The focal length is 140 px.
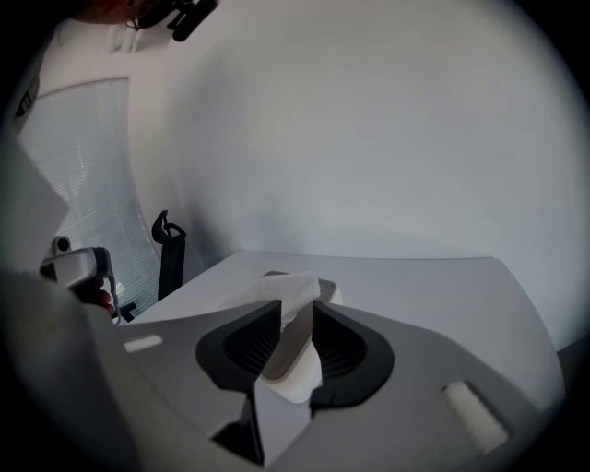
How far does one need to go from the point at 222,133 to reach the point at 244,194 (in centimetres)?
27.8

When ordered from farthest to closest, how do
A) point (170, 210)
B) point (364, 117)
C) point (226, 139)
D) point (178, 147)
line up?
point (170, 210)
point (178, 147)
point (226, 139)
point (364, 117)

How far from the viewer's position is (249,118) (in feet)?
1.266

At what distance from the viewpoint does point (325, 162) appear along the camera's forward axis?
357mm

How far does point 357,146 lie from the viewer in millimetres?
301

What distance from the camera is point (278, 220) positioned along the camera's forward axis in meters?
0.516

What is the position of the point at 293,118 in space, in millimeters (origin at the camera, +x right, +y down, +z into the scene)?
(-5, -336, 335)

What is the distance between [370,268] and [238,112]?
2.328 ft

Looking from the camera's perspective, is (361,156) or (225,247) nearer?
(361,156)

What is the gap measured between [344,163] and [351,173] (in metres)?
0.033

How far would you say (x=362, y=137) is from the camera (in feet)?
0.942

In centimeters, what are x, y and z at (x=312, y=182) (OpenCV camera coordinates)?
(5.0, -15.5, 40.3)

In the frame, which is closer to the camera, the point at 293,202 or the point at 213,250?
the point at 293,202

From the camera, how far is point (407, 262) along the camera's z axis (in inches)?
14.76

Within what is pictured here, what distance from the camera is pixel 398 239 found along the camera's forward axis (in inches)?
14.32

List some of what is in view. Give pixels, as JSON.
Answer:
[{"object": "tissue", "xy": [293, 293]}]

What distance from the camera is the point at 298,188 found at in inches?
16.95

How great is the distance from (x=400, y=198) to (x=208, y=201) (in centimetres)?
80.5
